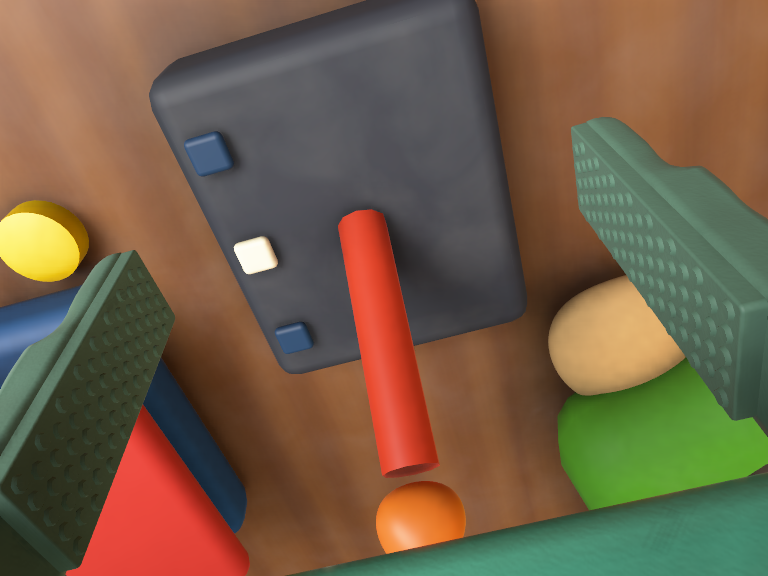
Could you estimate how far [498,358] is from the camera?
1.368 feet

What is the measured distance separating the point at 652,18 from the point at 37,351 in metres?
0.31

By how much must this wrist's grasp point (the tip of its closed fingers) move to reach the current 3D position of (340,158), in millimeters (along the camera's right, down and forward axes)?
(-14, -45, 131)

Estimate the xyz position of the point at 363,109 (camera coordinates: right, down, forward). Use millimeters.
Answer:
(-9, -79, 265)

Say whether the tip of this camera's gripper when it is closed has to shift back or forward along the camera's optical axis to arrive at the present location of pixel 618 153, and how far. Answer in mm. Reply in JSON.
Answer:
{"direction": "back", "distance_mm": 28}

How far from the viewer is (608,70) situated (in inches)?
12.25

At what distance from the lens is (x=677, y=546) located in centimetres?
4.2

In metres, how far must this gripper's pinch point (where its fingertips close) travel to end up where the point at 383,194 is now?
0.15

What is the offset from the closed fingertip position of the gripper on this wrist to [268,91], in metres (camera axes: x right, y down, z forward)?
(-0.043, -0.070, 0.113)

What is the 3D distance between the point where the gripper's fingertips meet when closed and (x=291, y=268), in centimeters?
16.8

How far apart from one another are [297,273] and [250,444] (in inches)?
7.69

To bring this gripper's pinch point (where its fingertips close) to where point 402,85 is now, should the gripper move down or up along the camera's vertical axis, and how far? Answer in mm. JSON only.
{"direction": "up", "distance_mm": 73}

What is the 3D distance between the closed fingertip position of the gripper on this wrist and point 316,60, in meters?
0.14

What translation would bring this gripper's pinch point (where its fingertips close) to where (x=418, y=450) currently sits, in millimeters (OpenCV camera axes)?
(20, 78, 90)

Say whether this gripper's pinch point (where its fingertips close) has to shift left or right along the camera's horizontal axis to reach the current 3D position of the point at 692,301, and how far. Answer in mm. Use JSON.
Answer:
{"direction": "right", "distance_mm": 52}

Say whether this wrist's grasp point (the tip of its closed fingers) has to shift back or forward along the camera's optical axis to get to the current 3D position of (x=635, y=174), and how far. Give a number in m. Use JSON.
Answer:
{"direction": "back", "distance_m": 0.036}

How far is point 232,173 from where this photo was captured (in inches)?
10.94

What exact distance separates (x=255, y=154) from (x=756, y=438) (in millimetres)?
315

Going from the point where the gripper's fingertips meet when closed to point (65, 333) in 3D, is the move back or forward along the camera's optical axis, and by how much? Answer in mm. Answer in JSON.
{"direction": "back", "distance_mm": 28}

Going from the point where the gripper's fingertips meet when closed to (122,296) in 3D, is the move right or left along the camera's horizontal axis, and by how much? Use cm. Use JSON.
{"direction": "left", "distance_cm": 5.1}
